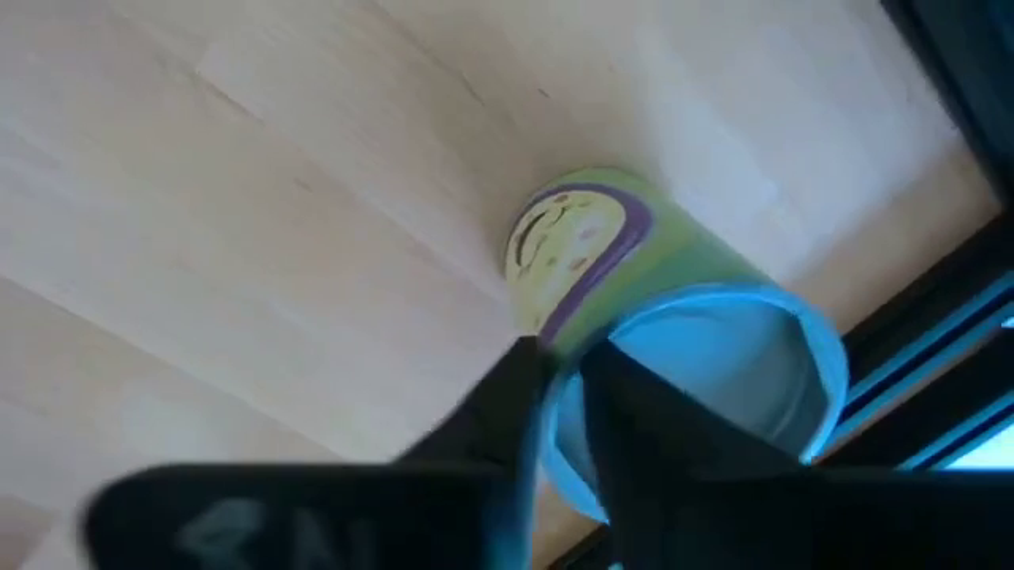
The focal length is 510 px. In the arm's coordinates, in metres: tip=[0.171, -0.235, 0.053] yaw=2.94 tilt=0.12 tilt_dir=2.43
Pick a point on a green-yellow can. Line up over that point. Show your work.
Green-yellow can: at (666, 301)
Going straight down, the gripper lands at: (540, 323)
Error right in the picture ≈ 0.020 m
Error up in the picture ≈ 0.017 m
Picture right, in the arm's axes = (cos(yaw), sin(yaw)) = (cos(2.94), sin(2.94)) = (-0.980, 0.200)
Picture up, in the arm's axes = (-sin(yaw), cos(yaw)) = (-0.200, -0.980)
Move = error right × picture right + error up × picture up = 0.020 × (-0.980, 0.200) + 0.017 × (-0.200, -0.980) = (-0.023, -0.013) m
Target = tip + move = (0.171, -0.235) + (-0.023, -0.013) = (0.148, -0.248) m
Length of the move = √((-0.023)² + (-0.013)²) = 0.026 m
Lined up already (within 0.02 m)? 0.026 ≥ 0.02, so no
